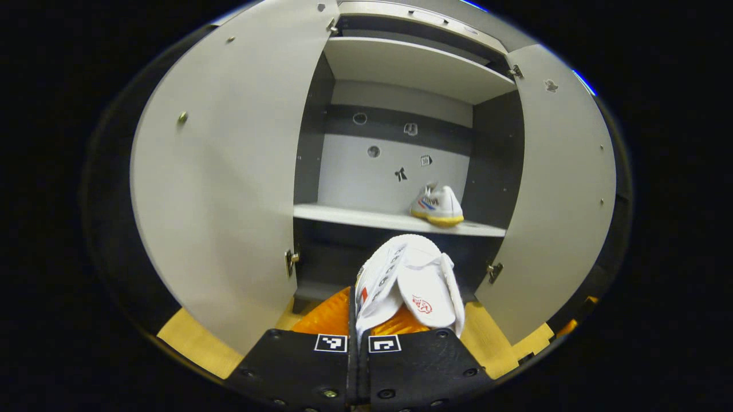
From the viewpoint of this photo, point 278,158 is 21 centimeters away.
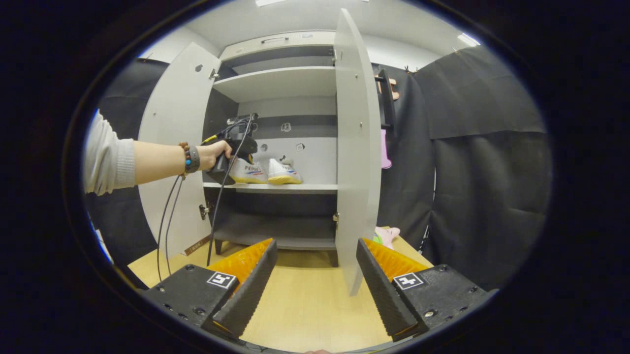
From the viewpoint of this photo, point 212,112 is 46 centimeters away.
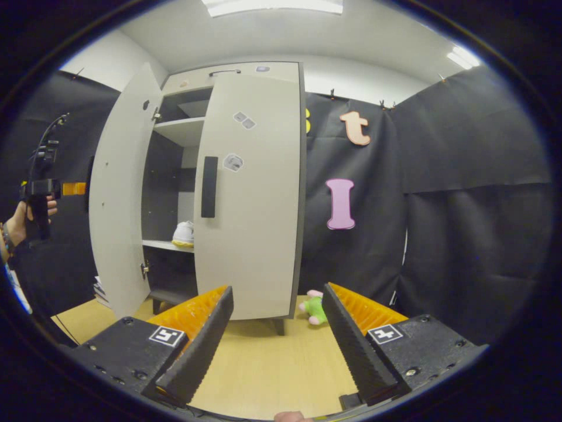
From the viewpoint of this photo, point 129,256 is 40 centimeters away.
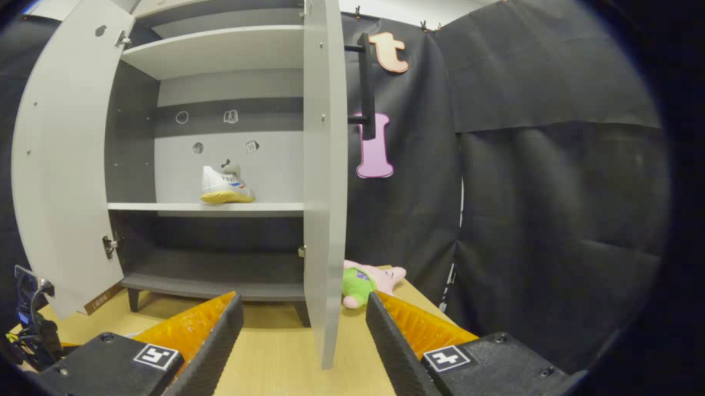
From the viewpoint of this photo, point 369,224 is 103 centimeters away.
